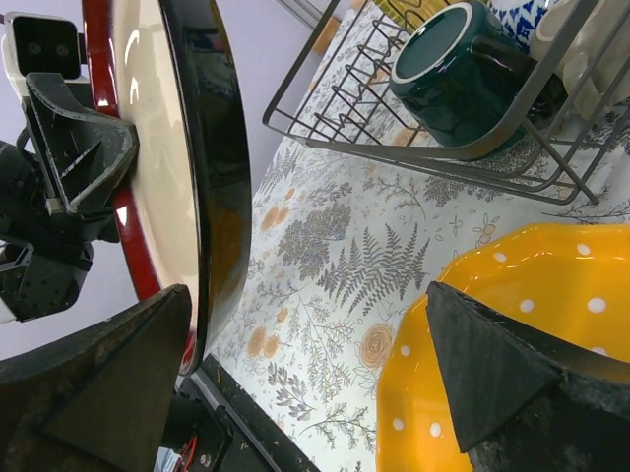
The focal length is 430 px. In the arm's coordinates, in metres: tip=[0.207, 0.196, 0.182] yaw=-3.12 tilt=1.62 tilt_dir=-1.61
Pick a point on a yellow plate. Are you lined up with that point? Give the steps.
Yellow plate: pixel (592, 282)
Spot straight below the gripper: (307, 292)
Gap right in the picture ≈ 0.052 m
Gap up in the picture ≈ 0.044 m
Picture right, in the arm's axes = (cos(yaw), sin(yaw)) = (cos(-3.12), sin(-3.12)) = (-1.000, -0.022)
Picture up, in the arm's axes = (-sin(yaw), cos(yaw)) = (0.022, -1.000)
Move = gap right · picture right + gap up · picture up = 0.052 · (-1.000, -0.022) + 0.044 · (0.022, -1.000) = (-0.051, -0.045) m
Goal = tip + move = (0.207, 0.196) + (-0.051, -0.045) = (0.156, 0.151) m
Distance to move = √((-0.051)² + (-0.045)²) = 0.068 m
Lined up (within 0.02 m)? 0.068 ≥ 0.02, so no
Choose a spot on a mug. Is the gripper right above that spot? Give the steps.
Mug: pixel (461, 71)
Spot straight below the gripper: (307, 292)
Gap right in the picture ≈ 0.061 m
Gap up in the picture ≈ 0.184 m
Picture right, in the arm's axes = (cos(yaw), sin(yaw)) = (cos(-3.12), sin(-3.12)) = (-1.000, -0.022)
Picture up, in the arm's axes = (-sin(yaw), cos(yaw)) = (0.022, -1.000)
Move = gap right · picture right + gap up · picture up = 0.061 · (-1.000, -0.022) + 0.184 · (0.022, -1.000) = (-0.057, -0.185) m
Goal = tip + move = (0.207, 0.196) + (-0.057, -0.185) = (0.150, 0.011) m
Distance to move = √((-0.057)² + (-0.185)²) = 0.194 m
Lined up (within 0.02 m)? 0.194 ≥ 0.02, so no
